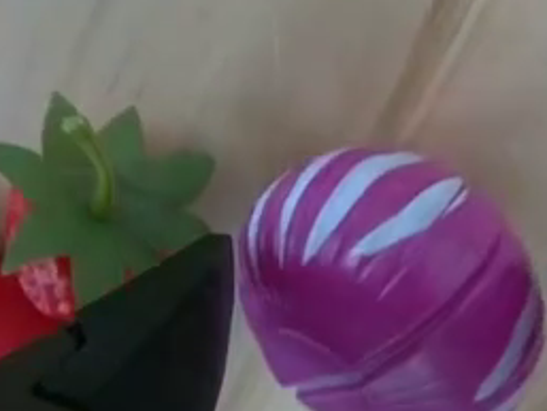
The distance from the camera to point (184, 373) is 86mm.
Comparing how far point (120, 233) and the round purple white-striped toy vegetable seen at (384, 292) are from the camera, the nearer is the round purple white-striped toy vegetable seen at (384, 292).
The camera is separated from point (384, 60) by 135mm.
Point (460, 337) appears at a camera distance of 106mm.
